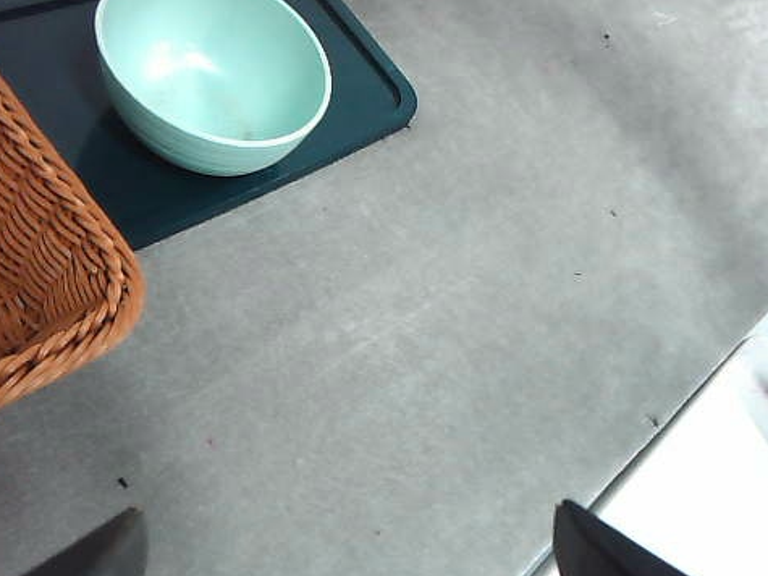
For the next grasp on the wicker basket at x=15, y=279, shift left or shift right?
Left, judging by the image.

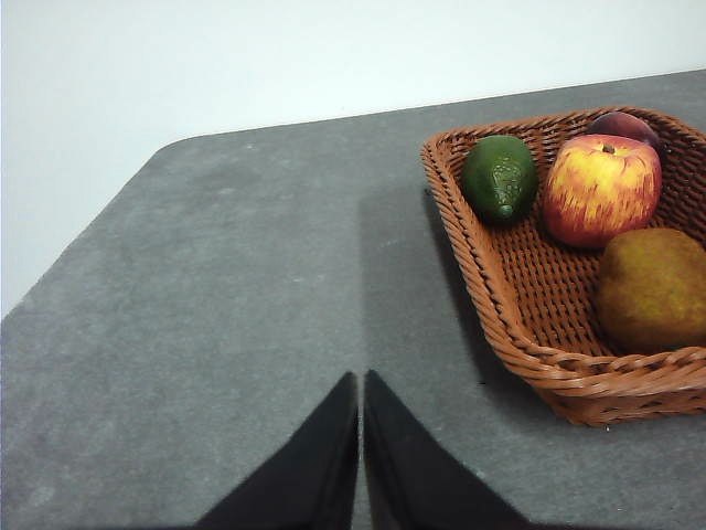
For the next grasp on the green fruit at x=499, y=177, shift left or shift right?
Right, judging by the image.

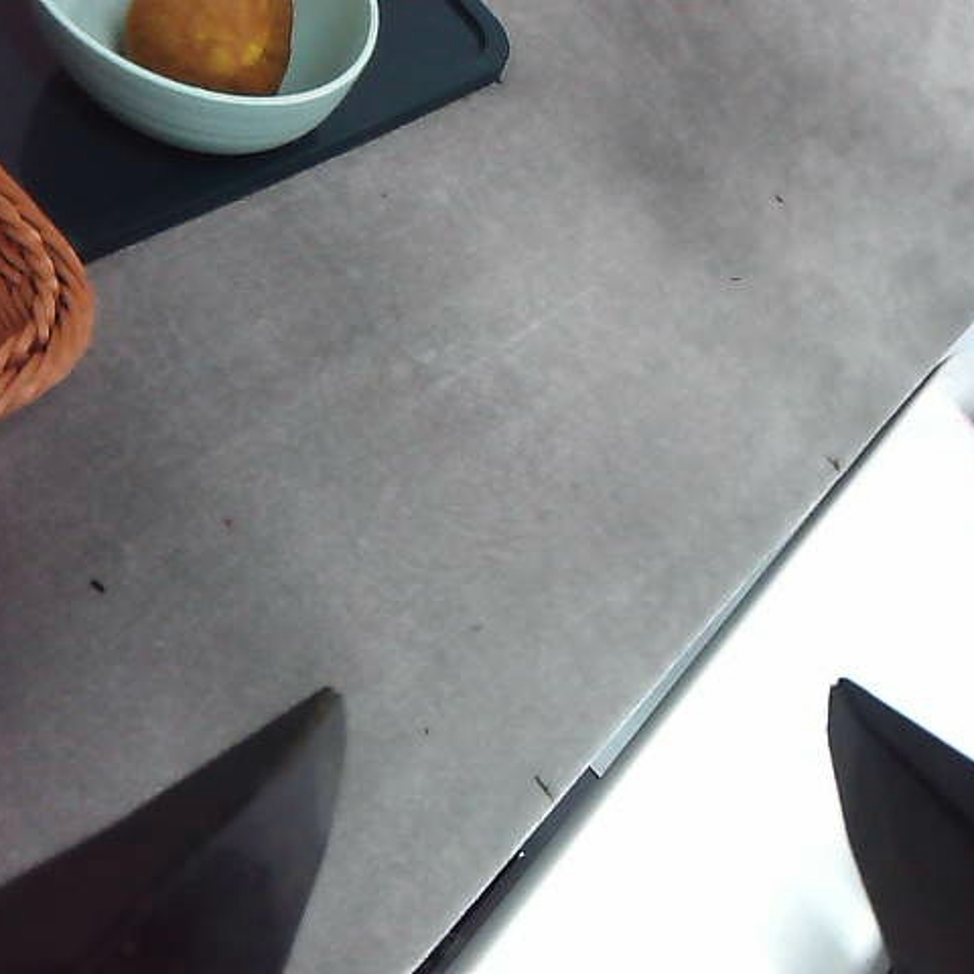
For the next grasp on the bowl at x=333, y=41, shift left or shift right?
Left, judging by the image.

